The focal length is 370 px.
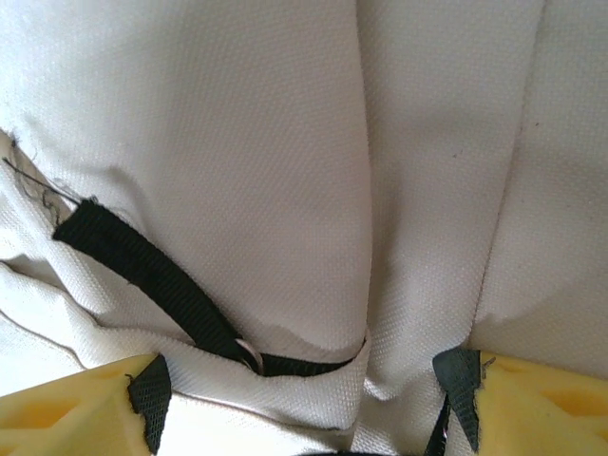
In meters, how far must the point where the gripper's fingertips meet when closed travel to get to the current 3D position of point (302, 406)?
0.010

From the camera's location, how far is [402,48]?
0.239 ft

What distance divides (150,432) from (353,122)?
83 mm

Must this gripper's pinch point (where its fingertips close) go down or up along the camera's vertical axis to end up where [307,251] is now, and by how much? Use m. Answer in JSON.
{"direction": "up", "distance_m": 0.030}

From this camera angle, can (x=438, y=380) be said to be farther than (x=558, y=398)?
Yes

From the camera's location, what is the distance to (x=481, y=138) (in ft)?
0.251

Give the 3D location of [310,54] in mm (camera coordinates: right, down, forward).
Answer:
(1, -34, 73)

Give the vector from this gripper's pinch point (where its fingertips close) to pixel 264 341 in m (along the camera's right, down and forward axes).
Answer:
(-0.012, -0.007, 0.000)

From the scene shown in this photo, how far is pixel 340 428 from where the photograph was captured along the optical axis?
97 millimetres

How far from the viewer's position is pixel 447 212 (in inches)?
3.23

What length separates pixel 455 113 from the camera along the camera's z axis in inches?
3.00

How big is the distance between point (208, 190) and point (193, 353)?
4.4cm

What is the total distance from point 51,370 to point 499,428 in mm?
125

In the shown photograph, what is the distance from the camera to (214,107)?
7.8 cm

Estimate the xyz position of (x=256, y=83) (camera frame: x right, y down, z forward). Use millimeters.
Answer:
(-10, -29, 75)

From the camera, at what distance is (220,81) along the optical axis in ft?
0.248

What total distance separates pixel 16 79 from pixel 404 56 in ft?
0.291

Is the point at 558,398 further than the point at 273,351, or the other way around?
the point at 273,351

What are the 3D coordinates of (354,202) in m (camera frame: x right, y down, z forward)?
(0.011, -0.006, 0.084)

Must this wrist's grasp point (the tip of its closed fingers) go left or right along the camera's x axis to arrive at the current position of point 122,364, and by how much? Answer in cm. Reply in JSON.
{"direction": "left", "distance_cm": 4.3}

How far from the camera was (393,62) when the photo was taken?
7.4cm

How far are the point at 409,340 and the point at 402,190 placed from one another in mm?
38

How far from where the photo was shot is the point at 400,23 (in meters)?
0.071

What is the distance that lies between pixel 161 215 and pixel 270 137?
0.032 m

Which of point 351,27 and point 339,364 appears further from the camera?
point 339,364
